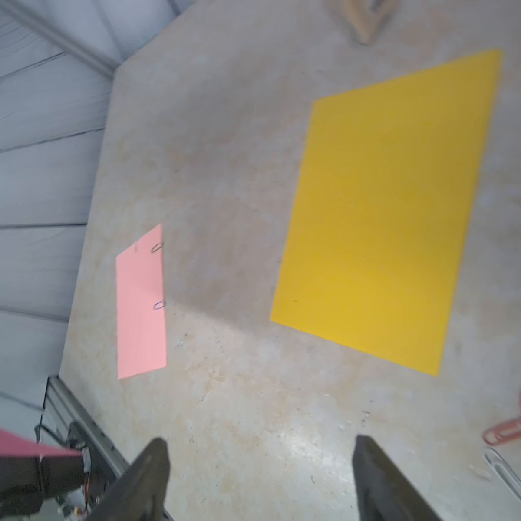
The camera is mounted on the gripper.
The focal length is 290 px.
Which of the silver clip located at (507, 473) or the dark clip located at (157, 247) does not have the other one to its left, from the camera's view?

The dark clip.

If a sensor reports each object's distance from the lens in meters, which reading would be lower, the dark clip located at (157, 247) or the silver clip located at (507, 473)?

The silver clip.

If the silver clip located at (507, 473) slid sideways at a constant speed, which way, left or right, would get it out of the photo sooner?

Right.

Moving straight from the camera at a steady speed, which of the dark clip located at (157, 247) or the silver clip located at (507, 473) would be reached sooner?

The silver clip.

